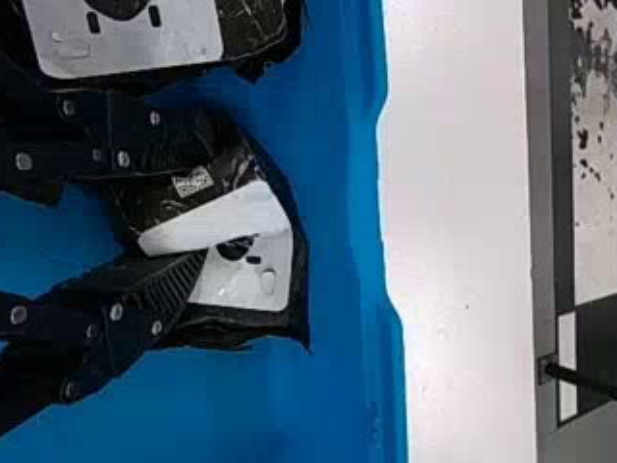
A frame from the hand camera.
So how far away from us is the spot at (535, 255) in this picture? 136.3 centimeters
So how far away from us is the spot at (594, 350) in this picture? 152.9 centimeters
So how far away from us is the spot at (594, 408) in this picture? 155.0 centimeters
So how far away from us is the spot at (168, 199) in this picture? 19.1 centimeters
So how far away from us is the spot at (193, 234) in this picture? 19.4 centimeters
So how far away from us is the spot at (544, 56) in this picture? 132.5 centimeters
